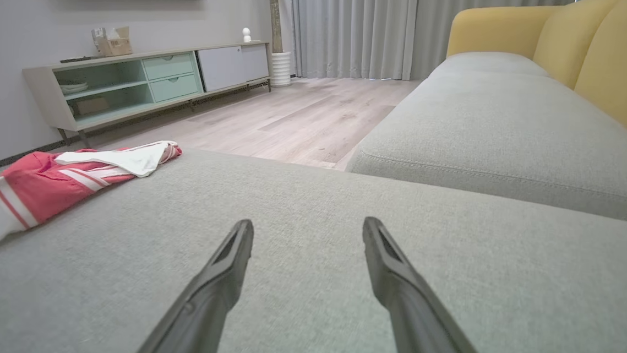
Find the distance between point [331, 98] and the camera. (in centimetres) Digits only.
262.2
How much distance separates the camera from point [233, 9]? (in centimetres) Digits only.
289.0
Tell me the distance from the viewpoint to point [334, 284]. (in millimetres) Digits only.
191
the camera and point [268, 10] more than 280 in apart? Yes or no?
No.
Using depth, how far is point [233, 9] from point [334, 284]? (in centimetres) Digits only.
333.8
